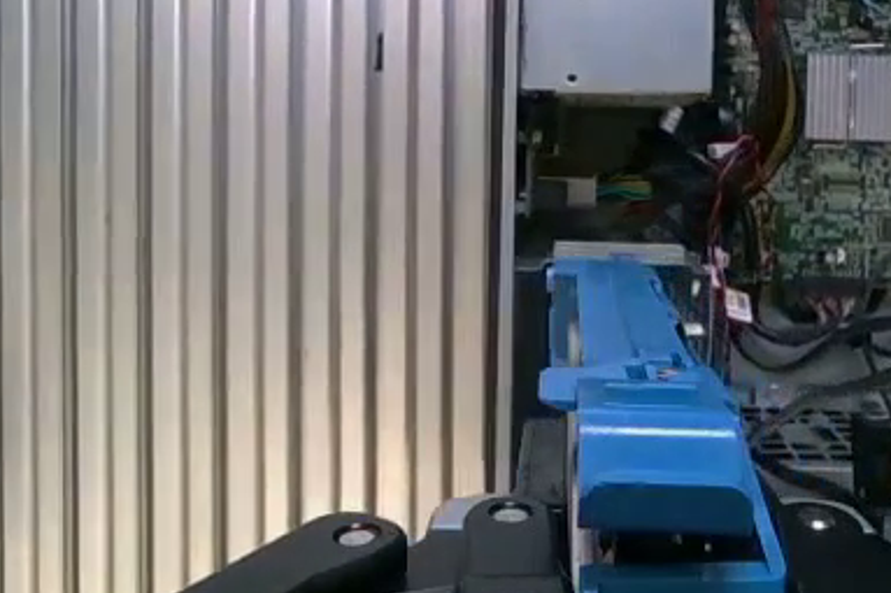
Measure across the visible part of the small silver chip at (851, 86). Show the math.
Real size ≈ 4.3 cm
Opposite edges: (851, 52), (851, 140)
Size in pixels = 140 - 52 = 88 px
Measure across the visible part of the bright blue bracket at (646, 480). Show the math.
Real size ≈ 1.9 cm
Opposite edges: (576, 493), (750, 463)
Size in pixels = √((750 - 576)² + (493 - 463)²) = 177 px
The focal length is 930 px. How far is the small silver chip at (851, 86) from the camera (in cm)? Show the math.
Distance from the camera = focal length · real size / size in pixels = 930 · 4.3 / 88 = 45.4 cm
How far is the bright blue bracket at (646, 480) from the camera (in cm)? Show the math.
Distance from the camera = focal length · real size / size in pixels = 930 · 1.9 / 177 = 10.0 cm
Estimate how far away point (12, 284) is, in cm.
48.9
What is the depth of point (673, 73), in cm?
30.6
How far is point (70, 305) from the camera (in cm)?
49.2
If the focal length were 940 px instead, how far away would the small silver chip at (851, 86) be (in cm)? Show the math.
Distance from the camera = focal length · real size / size in pixels = 940 · 4.3 / 88 = 45.9 cm
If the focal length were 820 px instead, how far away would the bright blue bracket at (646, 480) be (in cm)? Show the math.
Distance from the camera = focal length · real size / size in pixels = 820 · 1.9 / 177 = 8.8 cm
